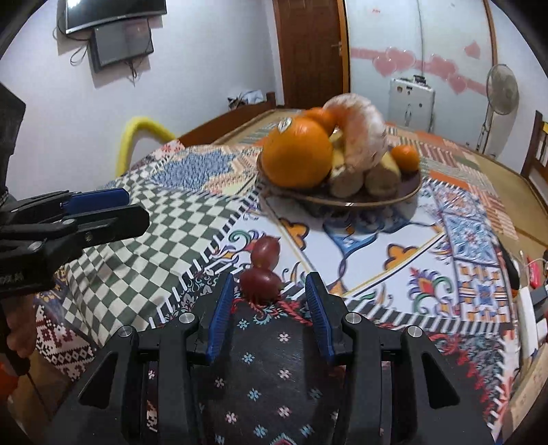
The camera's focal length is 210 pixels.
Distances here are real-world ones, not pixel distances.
Question: How far is it from pixel (134, 174) over to pixel (316, 54)? Reply in plain English.
Answer: The distance of pixel (134, 174) from pixel (316, 54) is about 2662 mm.

Question: Any idea how far pixel (351, 325) is from pixel (163, 132)? Reply in plain English.
Answer: The vector from pixel (351, 325) to pixel (163, 132) has a length of 1537 mm.

Question: Looking at this photo, what's the depth of pixel (313, 95)? Reply in plain English.
Answer: Pixel (313, 95) lies at roughly 2301 mm from the camera.

Question: Taking pixel (139, 176) as the reference, how far behind it is pixel (261, 129) in depth? Reply in plain English.
Answer: How much farther pixel (261, 129) is than pixel (139, 176) from the camera: 626 mm.

Question: Is the camera closer to pixel (351, 325) than to pixel (134, 174)? (yes/no)
Answer: Yes.

Question: Depth reading at pixel (316, 54)? Reply in plain English.
Answer: The camera is separated from pixel (316, 54) by 1891 mm.

Question: Is the separation between pixel (163, 132) and the camera under 730 mm? (yes/no)
Answer: No.

